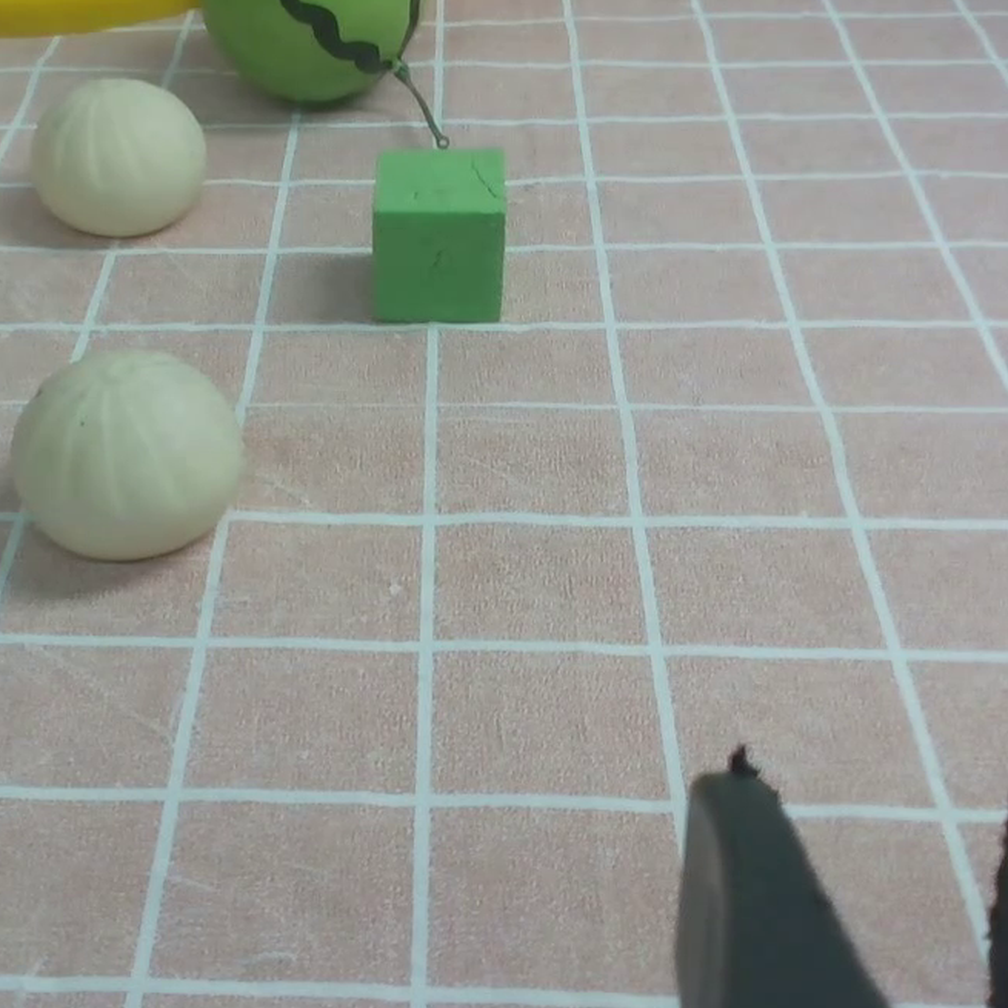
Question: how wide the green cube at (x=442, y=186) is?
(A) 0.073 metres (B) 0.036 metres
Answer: (B) 0.036 metres

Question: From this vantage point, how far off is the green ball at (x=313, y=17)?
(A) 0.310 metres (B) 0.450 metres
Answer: (B) 0.450 metres

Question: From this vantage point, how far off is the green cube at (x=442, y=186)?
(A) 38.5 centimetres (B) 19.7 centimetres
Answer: (A) 38.5 centimetres

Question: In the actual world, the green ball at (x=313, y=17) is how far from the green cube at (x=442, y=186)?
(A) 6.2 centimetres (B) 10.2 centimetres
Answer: (B) 10.2 centimetres

